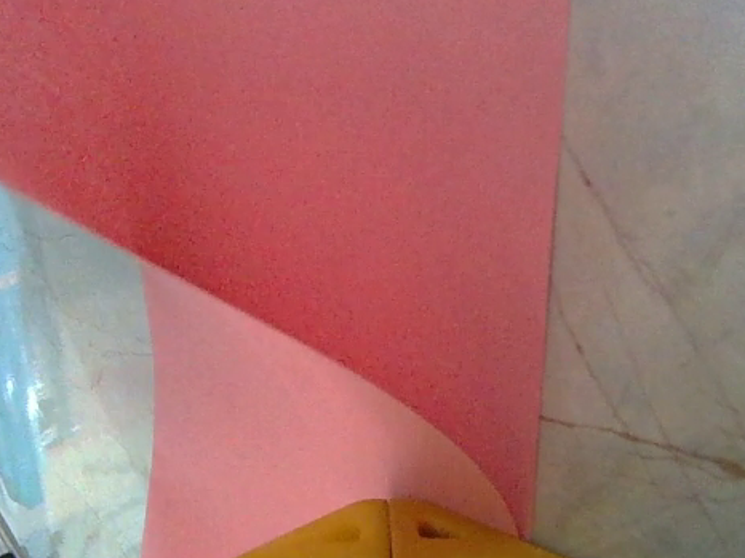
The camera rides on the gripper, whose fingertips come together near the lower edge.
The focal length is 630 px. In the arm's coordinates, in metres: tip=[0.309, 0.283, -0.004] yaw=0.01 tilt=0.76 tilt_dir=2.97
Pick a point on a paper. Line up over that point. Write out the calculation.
Paper: at (282, 154)
Going straight down, the gripper lands at: (394, 536)
Error right in the image ~ -0.012 m
Error up in the image ~ 0.055 m
Image right, in the arm's axes = (cos(yaw), sin(yaw)) = (cos(0.01), sin(0.01)) = (1.000, 0.010)
Image up, in the arm's axes = (-sin(yaw), cos(yaw)) = (-0.010, 1.000)
Move = error right * image right + error up * image up = -0.012 * (1.000, 0.010) + 0.055 * (-0.010, 1.000) = (-0.013, 0.055) m
New position = tip + move = (0.309, 0.283) + (-0.013, 0.055) = (0.296, 0.338) m
Length of the move = sqrt((-0.013)**2 + 0.055**2) = 0.057 m
Lined up already (within 0.02 m)? 0.057 >= 0.02, so no
